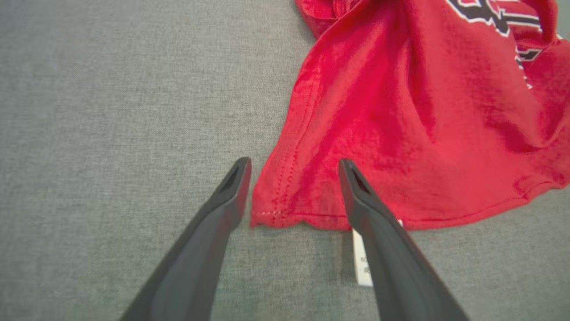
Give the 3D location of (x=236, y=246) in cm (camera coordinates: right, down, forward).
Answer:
(-2.6, 4.9, 11.4)

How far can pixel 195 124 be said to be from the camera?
0.14 metres

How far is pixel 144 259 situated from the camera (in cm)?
10.5

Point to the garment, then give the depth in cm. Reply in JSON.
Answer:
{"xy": [401, 112], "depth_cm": 12.8}

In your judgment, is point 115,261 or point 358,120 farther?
point 358,120

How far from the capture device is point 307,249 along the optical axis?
0.389ft

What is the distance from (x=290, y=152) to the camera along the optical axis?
124 millimetres

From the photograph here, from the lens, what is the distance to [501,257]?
5.31 inches

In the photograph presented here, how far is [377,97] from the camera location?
0.460 ft

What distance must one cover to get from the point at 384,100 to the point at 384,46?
0.127ft

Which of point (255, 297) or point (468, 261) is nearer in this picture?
point (255, 297)

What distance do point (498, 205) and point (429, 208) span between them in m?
0.05

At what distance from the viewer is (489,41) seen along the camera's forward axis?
13.5 cm

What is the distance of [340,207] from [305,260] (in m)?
0.04

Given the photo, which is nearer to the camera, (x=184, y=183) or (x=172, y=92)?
(x=184, y=183)

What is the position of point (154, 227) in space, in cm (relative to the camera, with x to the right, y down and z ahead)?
(-6.8, 3.8, 11.1)

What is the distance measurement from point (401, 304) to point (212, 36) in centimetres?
19.7

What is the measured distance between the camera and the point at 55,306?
92 mm
